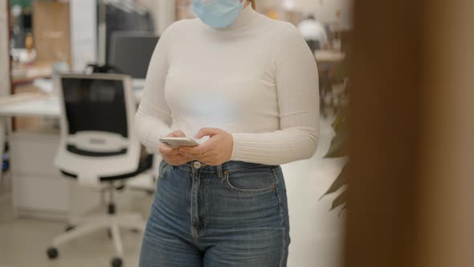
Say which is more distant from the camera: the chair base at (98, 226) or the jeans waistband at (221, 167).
The chair base
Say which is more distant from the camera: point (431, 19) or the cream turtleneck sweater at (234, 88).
The cream turtleneck sweater at (234, 88)
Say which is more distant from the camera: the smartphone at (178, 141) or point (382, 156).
The smartphone at (178, 141)
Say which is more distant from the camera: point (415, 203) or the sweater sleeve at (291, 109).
The sweater sleeve at (291, 109)
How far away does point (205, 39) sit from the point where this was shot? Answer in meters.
About 2.336 m
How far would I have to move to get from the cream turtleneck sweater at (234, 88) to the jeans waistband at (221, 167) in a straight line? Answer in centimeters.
About 20.6 cm
